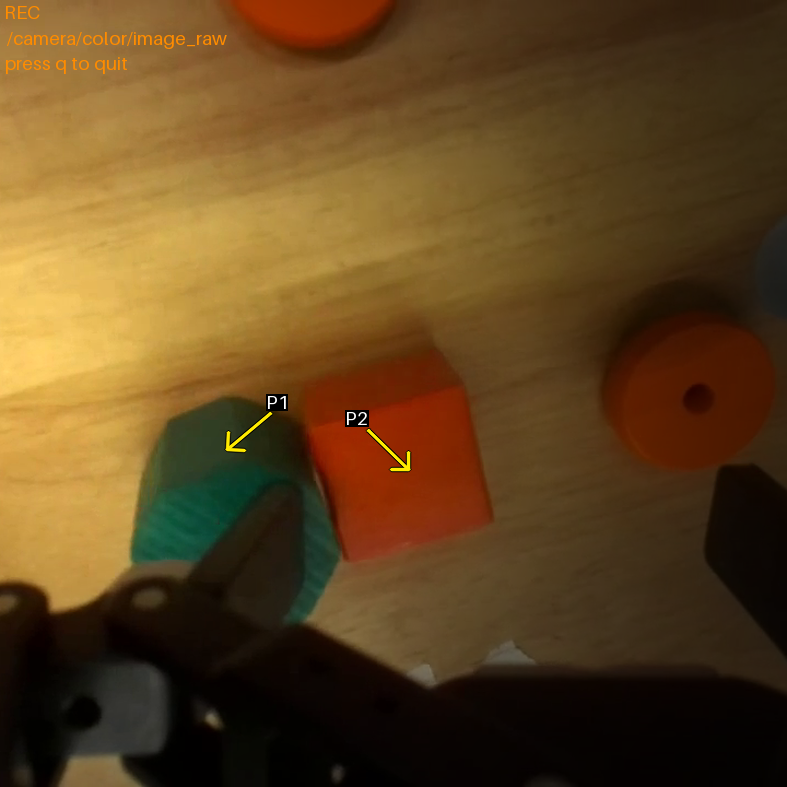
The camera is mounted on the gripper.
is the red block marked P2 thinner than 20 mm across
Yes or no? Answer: no
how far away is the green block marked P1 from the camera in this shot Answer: 154 mm
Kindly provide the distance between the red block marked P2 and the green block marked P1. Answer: 35 mm
